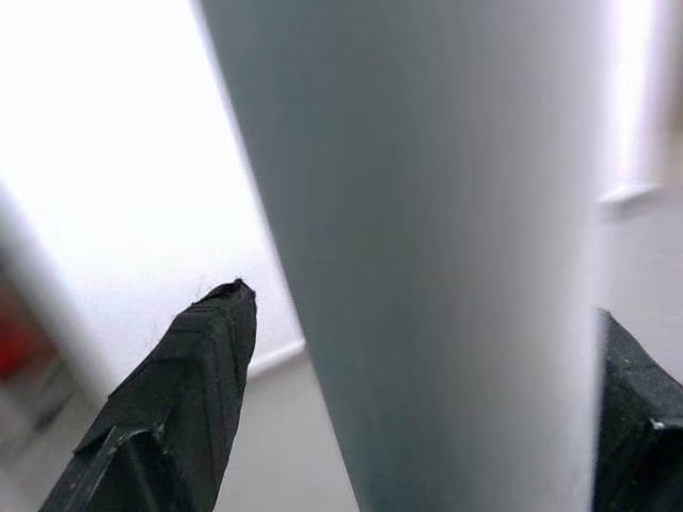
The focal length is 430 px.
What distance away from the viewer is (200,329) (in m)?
0.083

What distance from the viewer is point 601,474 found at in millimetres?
68

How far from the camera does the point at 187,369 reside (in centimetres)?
7.0

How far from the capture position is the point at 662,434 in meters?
0.061

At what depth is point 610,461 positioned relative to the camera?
0.215 feet
